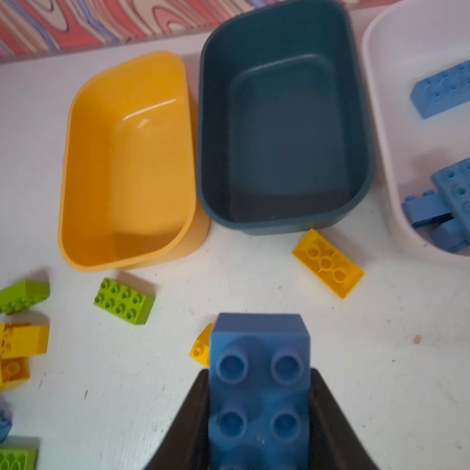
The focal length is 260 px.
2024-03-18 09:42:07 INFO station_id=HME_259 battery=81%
How much does the yellow lego at (327, 264) measure along its longest side? (in millimetres) Return JSON.
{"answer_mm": 64}
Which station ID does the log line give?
HME_259
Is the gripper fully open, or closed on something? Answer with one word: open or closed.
Closed
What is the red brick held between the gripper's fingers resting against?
The held brick is blue, not red.
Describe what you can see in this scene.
A gripper with dark fingers holds a toy building brick above a pale surface. Three open containers stand along the far side, and the one on the right has some bricks in it. More loose bricks are scattered around the surface, and a strip of swirly patterned material runs along the top left edge.
